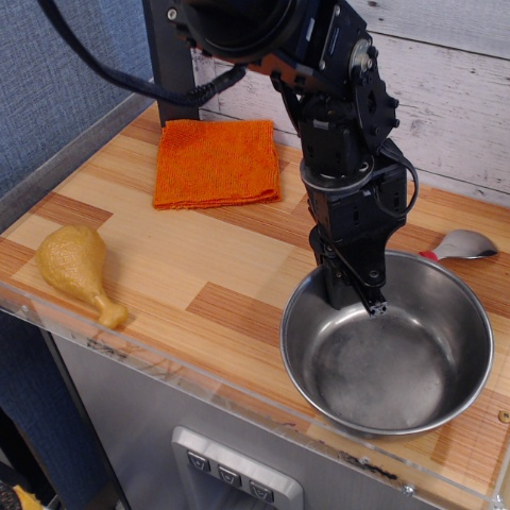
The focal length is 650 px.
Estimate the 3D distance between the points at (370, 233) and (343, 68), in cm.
11.3
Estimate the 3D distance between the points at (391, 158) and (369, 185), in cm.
1.9
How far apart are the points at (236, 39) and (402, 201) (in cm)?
16.1
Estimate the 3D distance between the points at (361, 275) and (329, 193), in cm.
4.8
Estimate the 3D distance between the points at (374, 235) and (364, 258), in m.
0.019
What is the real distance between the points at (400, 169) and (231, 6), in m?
0.160
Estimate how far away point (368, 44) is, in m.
0.290
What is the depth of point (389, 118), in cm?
32.9
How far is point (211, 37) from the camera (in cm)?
22.8
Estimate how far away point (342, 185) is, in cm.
33.0
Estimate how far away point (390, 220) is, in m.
0.363
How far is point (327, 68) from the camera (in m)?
0.266
